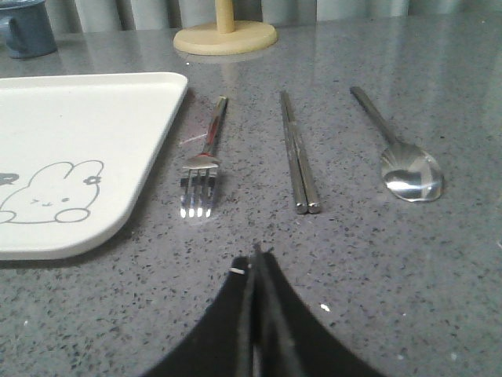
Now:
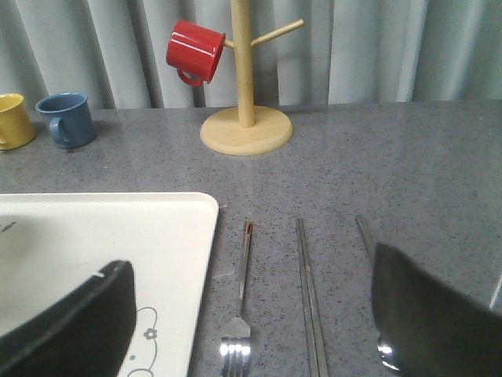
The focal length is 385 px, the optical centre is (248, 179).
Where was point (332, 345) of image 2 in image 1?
[324, 181]
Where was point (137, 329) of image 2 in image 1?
[76, 177]
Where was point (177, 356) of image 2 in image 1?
[124, 197]
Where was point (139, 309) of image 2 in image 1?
[81, 162]
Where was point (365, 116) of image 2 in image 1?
[357, 26]
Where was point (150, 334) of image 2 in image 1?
[93, 180]
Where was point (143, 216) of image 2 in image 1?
[99, 97]
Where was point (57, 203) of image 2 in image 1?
[0, 91]
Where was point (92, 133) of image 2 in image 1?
[51, 45]
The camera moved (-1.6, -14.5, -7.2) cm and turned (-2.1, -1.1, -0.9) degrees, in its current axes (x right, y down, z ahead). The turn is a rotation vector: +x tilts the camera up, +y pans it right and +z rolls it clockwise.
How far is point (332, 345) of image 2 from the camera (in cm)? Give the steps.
In image 1: (324, 181)
Lens distortion: small
With the camera's turn undone = (324, 181) rotated by (2.1, 1.1, 0.9) degrees = (332, 168)
Shift in y = 168 - 345 = -177 px
Pixels from centre = 168 - 179 = -11 px
Depth = (focal length * move down - pixels from centre * move ahead) / shift = (385 * (-14.5) - (-11) * (-7.2)) / (-177) = (-5582.5 - 79.2) / (-177) = -5661.7 / (-177) = 32.0 cm
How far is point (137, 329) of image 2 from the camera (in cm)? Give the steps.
In image 1: (76, 177)
Lens distortion: small
With the camera's turn undone = (76, 177) rotated by (2.1, 1.1, 0.9) degrees = (85, 160)
Shift in y = 160 - 329 = -169 px
Pixels from centre = 160 - 179 = -19 px
Depth = (focal length * move down - pixels from centre * move ahead) / shift = (385 * (-14.5) - (-19) * (-7.2)) / (-169) = (-5582.5 - 136.8) / (-169) = -5719.3 / (-169) = 33.8 cm
